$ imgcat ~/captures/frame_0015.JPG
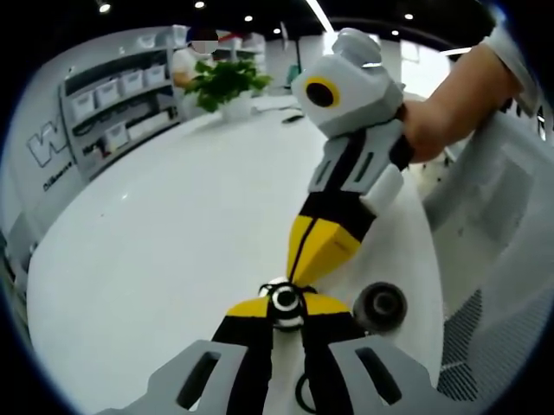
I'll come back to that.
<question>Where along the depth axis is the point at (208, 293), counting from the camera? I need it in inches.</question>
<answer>approximately 5.8 inches</answer>
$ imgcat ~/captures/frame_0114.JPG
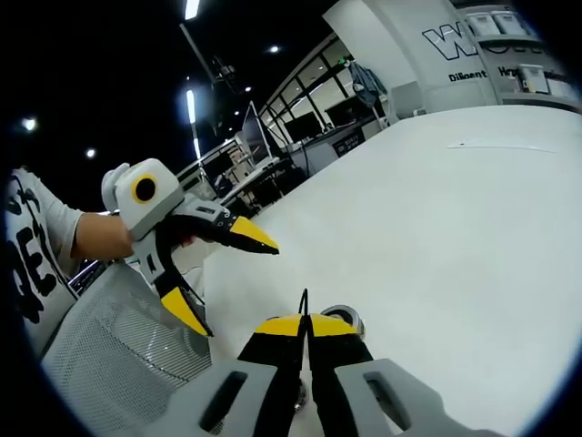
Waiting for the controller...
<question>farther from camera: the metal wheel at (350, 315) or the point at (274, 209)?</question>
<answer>the point at (274, 209)</answer>
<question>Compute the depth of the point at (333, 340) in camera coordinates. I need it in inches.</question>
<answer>approximately 2.9 inches</answer>
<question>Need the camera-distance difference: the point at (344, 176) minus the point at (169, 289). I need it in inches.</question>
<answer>approximately 14.8 inches</answer>
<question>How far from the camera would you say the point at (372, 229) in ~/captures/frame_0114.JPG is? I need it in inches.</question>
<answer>approximately 9.6 inches</answer>
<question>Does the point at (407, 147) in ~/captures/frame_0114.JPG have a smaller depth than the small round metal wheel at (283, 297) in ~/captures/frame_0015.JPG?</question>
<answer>no</answer>
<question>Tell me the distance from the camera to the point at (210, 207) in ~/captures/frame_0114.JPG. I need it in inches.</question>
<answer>approximately 7.5 inches</answer>
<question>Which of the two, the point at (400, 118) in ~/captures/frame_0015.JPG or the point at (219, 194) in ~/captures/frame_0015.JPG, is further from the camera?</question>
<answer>the point at (219, 194) in ~/captures/frame_0015.JPG</answer>
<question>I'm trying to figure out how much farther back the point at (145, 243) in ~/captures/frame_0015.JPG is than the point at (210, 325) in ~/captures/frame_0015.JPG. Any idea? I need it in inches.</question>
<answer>approximately 3.0 inches</answer>
